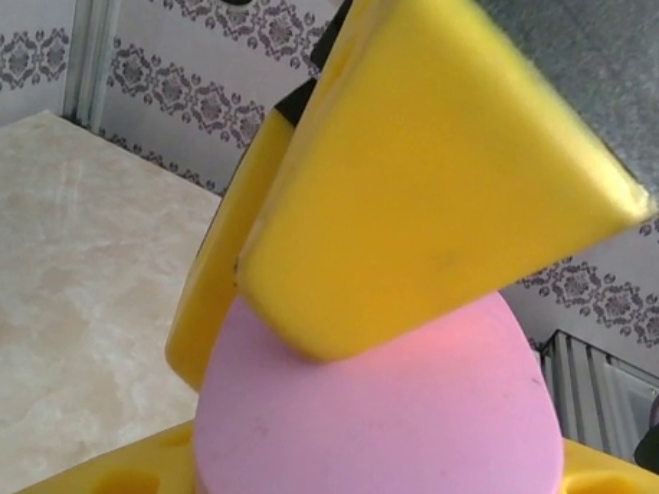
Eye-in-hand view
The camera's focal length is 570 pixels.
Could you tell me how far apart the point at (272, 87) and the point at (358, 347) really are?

27.5 inches

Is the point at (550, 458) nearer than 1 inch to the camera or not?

No

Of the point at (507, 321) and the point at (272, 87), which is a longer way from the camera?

The point at (272, 87)

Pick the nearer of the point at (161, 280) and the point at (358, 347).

The point at (358, 347)

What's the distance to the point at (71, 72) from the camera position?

30.4 inches

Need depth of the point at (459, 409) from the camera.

2.7 inches

